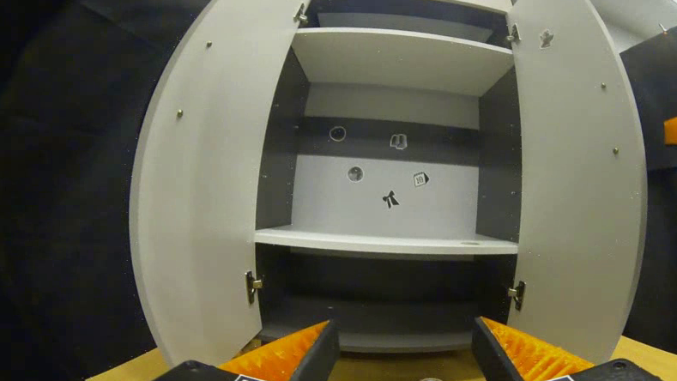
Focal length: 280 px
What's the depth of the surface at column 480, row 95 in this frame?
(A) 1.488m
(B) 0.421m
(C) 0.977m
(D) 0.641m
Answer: D
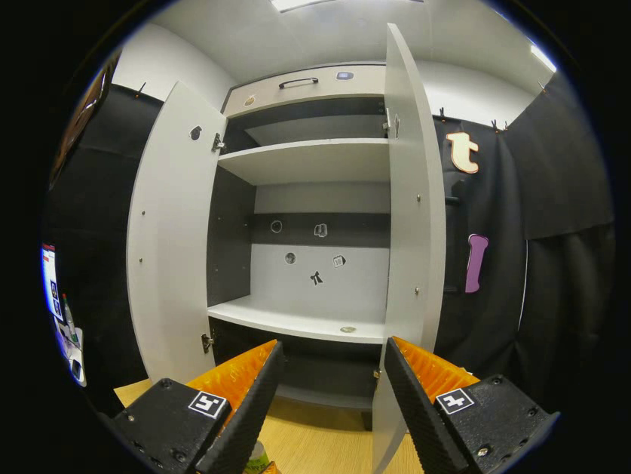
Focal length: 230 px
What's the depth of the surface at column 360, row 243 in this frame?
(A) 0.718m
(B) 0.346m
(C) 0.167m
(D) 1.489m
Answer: A
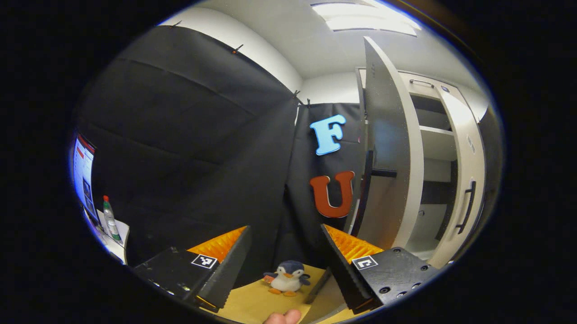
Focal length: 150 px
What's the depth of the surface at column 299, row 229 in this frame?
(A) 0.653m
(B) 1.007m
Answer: B
